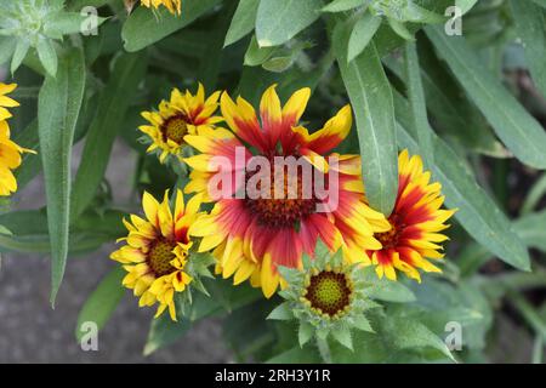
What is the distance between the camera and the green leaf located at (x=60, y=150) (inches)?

Around 18.5 in.

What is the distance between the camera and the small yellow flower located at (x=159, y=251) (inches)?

Around 18.0 in.

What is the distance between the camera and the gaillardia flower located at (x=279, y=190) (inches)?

Around 18.5 in.

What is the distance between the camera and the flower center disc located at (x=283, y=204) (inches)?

Around 18.6 in.

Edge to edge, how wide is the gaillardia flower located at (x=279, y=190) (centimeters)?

I'd say 7.5 cm.

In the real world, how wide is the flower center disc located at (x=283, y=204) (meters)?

Something like 0.024 m.

